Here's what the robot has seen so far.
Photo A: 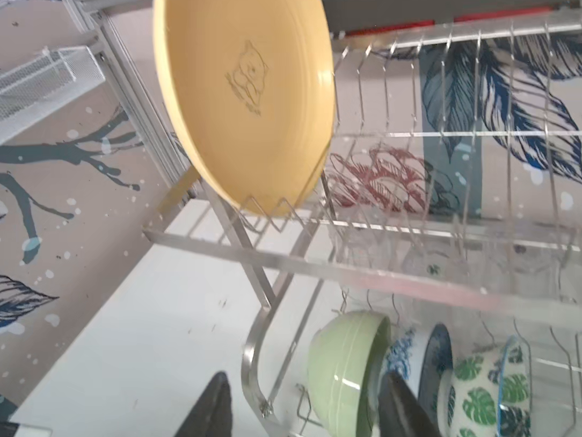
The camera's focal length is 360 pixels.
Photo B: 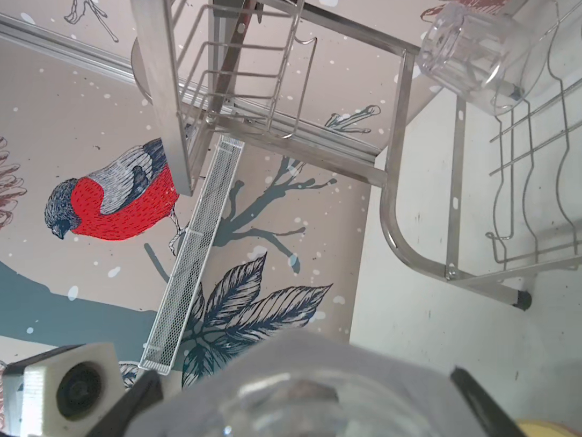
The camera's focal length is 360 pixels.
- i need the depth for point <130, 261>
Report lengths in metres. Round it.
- 0.77 metres
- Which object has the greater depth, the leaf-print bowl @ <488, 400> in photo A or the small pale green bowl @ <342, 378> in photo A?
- the small pale green bowl
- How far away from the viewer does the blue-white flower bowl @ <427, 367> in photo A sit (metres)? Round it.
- 0.30 metres
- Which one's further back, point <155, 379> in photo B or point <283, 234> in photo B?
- point <283, 234> in photo B
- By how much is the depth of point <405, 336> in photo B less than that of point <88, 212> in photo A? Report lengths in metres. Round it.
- 0.16 metres
